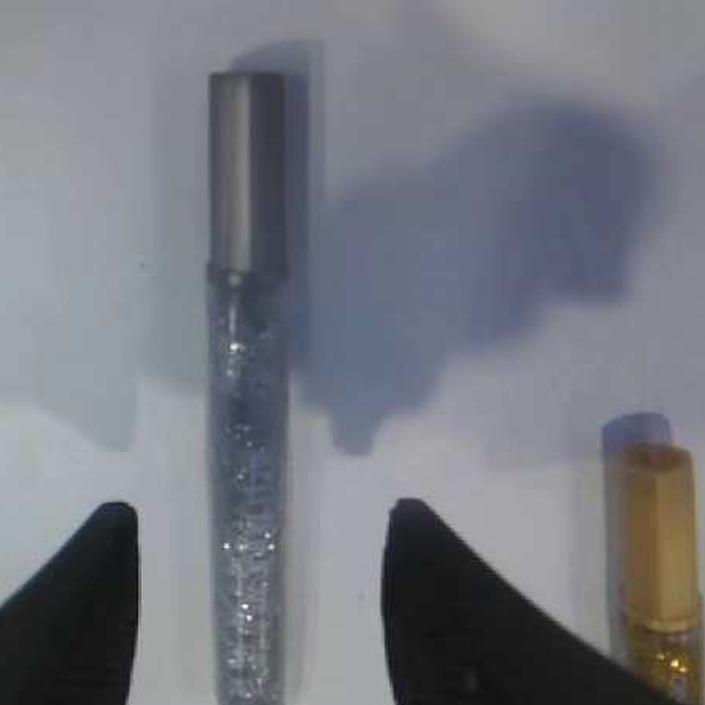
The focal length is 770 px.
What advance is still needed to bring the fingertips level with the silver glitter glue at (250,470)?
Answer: 0.025 meters
